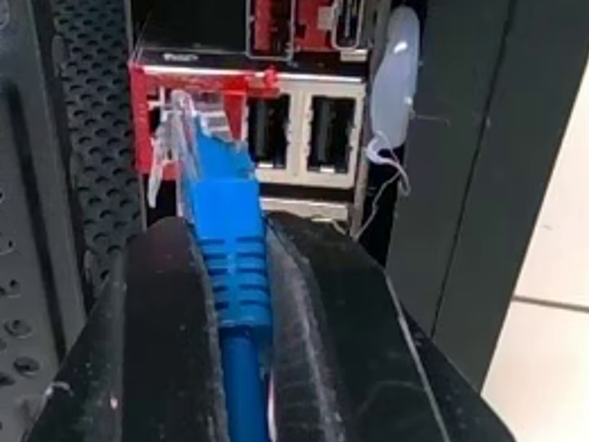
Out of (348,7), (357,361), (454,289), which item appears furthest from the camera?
(454,289)

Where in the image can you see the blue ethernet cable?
(233,303)

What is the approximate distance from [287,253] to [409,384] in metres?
0.021

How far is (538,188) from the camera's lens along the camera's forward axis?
0.122m

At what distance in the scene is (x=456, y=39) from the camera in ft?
0.352

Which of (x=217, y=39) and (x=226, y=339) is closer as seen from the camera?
(x=226, y=339)

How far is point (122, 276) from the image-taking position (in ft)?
0.254

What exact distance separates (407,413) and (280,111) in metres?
0.068

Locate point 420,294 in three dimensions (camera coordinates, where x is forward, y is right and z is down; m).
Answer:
(0.139, 0.018, 0.011)

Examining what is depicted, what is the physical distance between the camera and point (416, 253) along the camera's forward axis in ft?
0.437

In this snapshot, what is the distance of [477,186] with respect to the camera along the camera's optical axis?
0.122m

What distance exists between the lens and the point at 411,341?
0.073m

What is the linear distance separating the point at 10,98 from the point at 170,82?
0.072 ft

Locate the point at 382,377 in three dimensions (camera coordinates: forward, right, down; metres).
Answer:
(0.069, 0.006, 0.012)

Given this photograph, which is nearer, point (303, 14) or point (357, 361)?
point (357, 361)

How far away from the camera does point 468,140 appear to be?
0.386 ft

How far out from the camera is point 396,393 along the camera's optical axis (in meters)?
0.068
